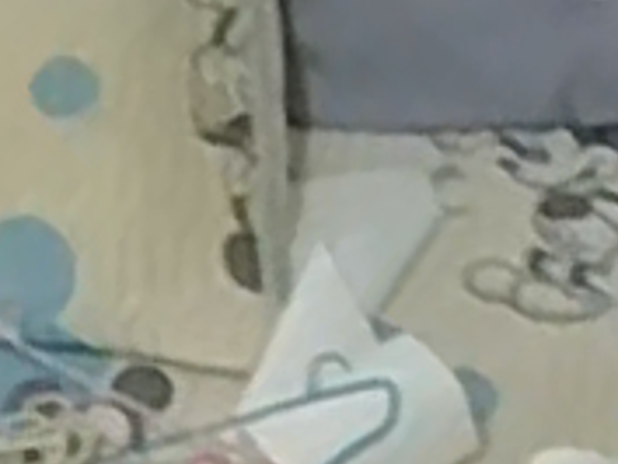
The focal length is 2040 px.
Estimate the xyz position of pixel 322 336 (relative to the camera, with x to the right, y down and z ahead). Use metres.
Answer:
(0.009, 0.067, 1.314)

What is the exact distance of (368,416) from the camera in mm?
1219

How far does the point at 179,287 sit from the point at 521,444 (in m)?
0.242

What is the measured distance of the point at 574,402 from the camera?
1.330 m

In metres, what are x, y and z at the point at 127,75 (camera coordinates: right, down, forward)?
(-0.123, -0.107, 1.382)

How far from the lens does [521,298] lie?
1.373 m

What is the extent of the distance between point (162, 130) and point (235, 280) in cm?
11.5

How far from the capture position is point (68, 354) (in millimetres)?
1338

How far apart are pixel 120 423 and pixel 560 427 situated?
0.279m

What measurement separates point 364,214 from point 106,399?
0.213m

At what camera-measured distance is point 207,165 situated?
1371mm

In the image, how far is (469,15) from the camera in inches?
58.05

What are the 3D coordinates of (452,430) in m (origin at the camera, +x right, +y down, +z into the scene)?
(0.086, 0.121, 1.258)

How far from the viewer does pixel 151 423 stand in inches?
50.67

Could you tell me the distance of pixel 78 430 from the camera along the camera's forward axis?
1299 mm

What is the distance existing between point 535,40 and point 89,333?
386 millimetres

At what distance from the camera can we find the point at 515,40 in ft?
4.805
